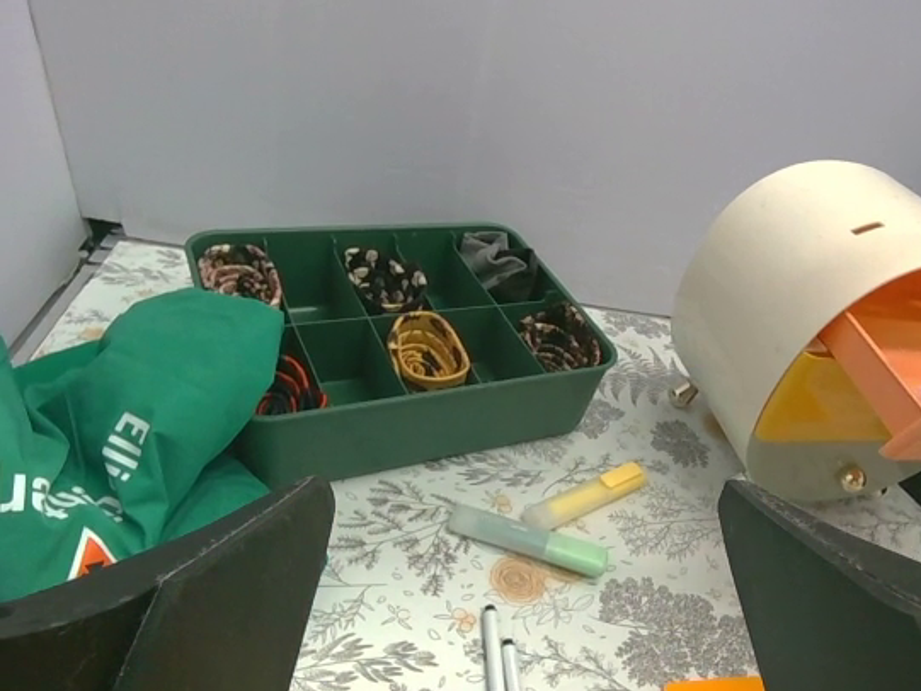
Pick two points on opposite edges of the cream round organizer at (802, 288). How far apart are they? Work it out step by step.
Actual size ≈ 26.4 cm
Edges: (845, 162), (904, 476)
Size in the image = sqrt((904 - 845)^2 + (476 - 162)^2) = 319 px
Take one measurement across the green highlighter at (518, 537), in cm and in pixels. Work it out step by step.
Actual size ≈ 11.8 cm
Edges: (450, 517), (606, 565)
Size in the image = sqrt((606 - 450)^2 + (565 - 517)^2) = 163 px
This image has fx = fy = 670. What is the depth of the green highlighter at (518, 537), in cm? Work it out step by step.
Depth = focal length * actual size / size in the image = 670 * 11.8 / 163 = 48.5 cm
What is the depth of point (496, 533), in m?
0.482
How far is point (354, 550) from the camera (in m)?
0.460
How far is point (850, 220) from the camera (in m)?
0.476
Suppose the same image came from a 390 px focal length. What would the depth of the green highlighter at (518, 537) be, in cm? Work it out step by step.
Depth = focal length * actual size / size in the image = 390 * 11.8 / 163 = 28.2 cm
